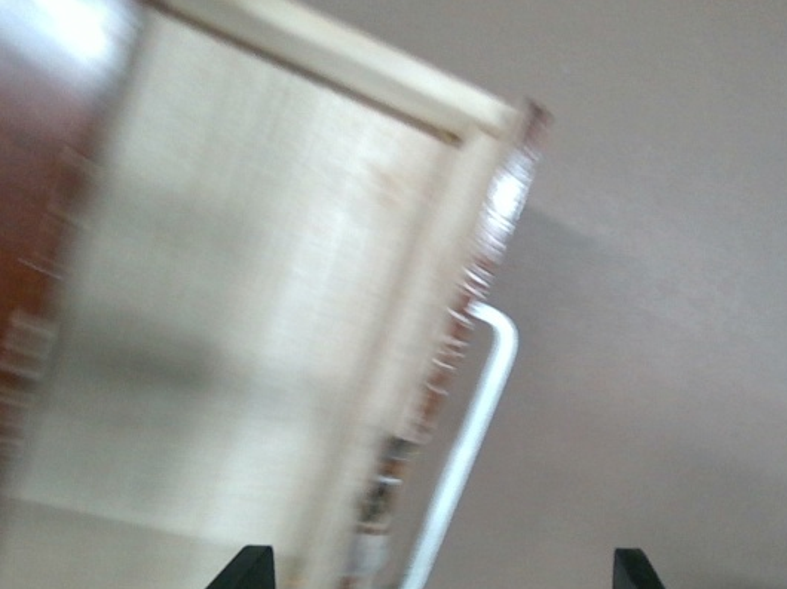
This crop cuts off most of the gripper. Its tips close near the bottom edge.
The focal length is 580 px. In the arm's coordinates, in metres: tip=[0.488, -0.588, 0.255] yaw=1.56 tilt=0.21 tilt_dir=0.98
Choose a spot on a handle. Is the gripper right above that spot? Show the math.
Handle: at (480, 413)
Going straight down, the gripper lands at: (402, 376)
Offset right in the image ≈ 0.057 m
Offset up in the image ≈ -0.031 m
Image right, in the arm's axes = (cos(yaw), sin(yaw)) = (cos(1.56), sin(1.56)) = (0.011, 1.000)
Image up, in the arm's axes = (-sin(yaw), cos(yaw)) = (-1.000, 0.011)
Move = offset right × image right + offset up × image up = 0.057 × (0.011, 1.000) + (-0.031) × (-1.000, 0.011) = (0.032, 0.057) m
Goal = tip + move = (0.488, -0.588) + (0.032, 0.057) = (0.520, -0.531) m
Distance to move = √(0.032² + 0.057²) = 0.065 m
Lined up (within 0.02 m)? 0.065 ≥ 0.02, so no
